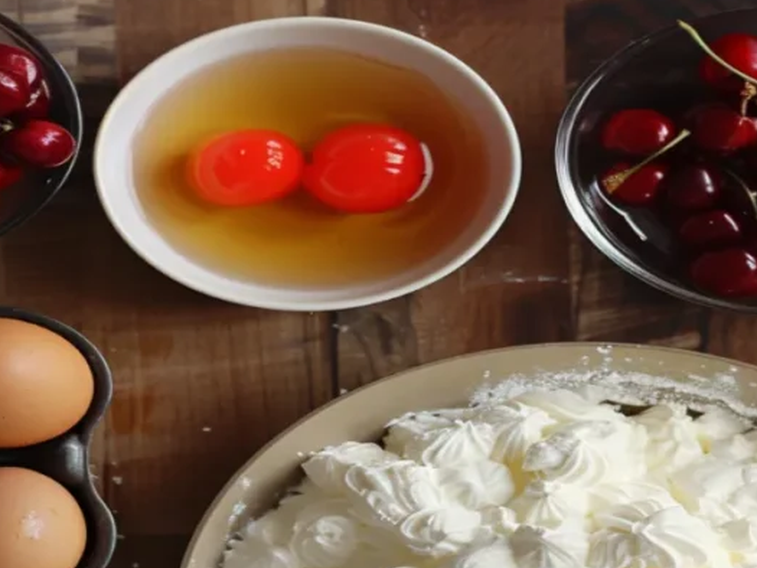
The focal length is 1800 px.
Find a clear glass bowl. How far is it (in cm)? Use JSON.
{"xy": [681, 91], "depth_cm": 55.3}
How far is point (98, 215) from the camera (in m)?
0.558
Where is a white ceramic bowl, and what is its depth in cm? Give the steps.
Position in the image: (302, 38)
Endpoints: (94, 162), (516, 144)
Size in pixels = sqrt((516 - 94)^2 + (162 - 144)^2) = 422 px
Real size: about 12.9 cm
Distance from the camera = focal length * real size / size in pixels = 1800 * 12.9 / 422 = 55.0 cm
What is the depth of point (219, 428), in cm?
56.1
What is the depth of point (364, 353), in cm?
56.2
